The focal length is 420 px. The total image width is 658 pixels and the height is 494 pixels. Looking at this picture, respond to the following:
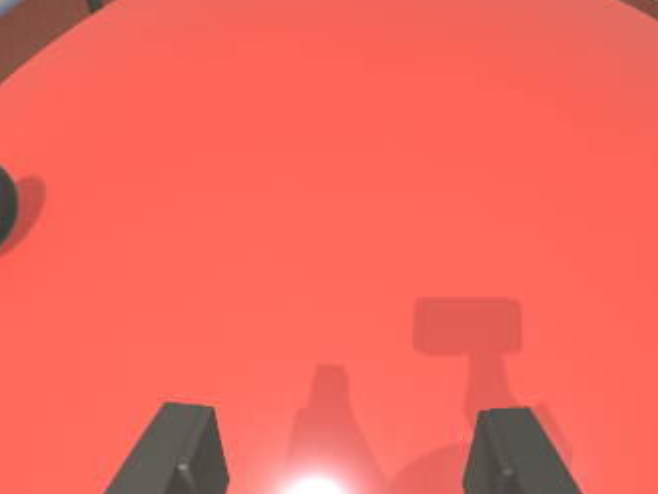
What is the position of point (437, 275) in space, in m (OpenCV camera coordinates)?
(0.057, 0.015, 0.218)

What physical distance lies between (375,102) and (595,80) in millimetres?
221

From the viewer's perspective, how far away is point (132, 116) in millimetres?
304

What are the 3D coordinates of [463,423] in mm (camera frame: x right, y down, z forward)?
(62, 80, 176)

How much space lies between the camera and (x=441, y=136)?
27.5 centimetres

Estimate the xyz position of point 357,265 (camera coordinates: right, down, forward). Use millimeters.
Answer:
(15, 10, 223)

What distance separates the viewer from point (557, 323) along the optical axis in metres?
0.200

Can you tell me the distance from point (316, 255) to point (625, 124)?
0.287 metres

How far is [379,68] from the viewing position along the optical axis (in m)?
0.319

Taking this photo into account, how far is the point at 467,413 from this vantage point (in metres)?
0.179

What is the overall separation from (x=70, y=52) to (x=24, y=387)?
37.6 cm

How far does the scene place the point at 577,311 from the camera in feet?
0.667

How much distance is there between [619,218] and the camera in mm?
237

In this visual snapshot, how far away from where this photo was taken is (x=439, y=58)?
0.328 metres

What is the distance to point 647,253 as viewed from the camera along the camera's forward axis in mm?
222
